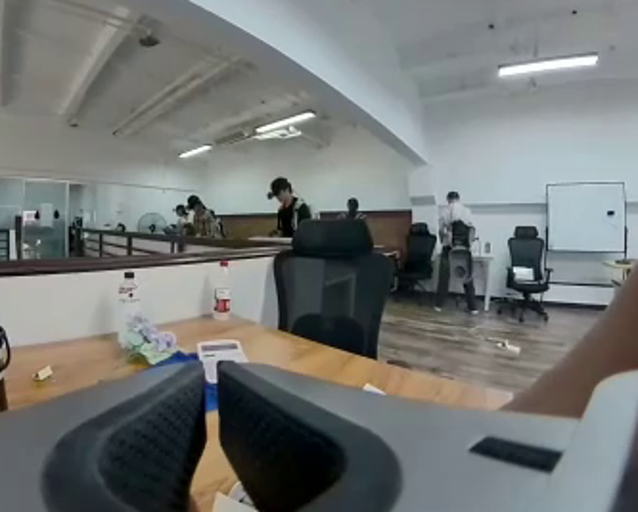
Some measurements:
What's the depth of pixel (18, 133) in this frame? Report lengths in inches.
The camera is 105.7 inches from pixel (18, 133).
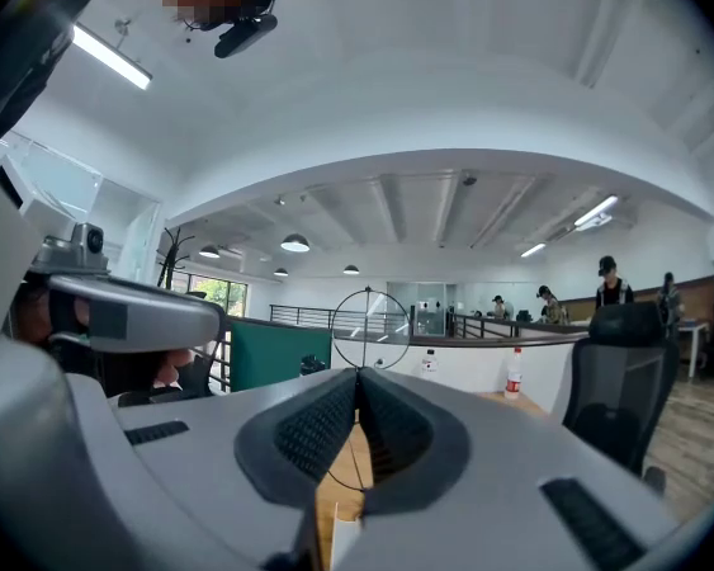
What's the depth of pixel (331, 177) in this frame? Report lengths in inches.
The camera is 51.4 inches from pixel (331, 177).
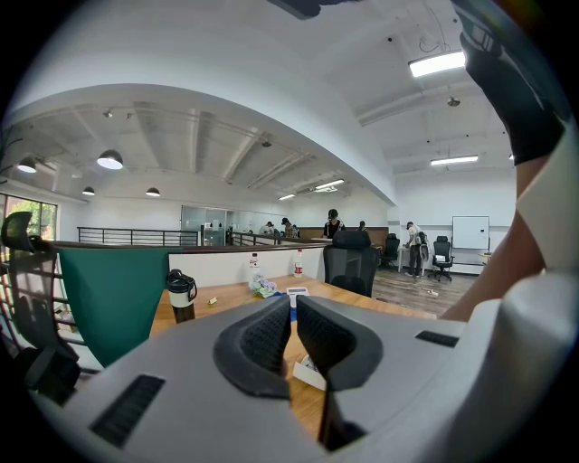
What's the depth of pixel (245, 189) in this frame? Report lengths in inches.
The camera is 198.5 inches from pixel (245, 189).
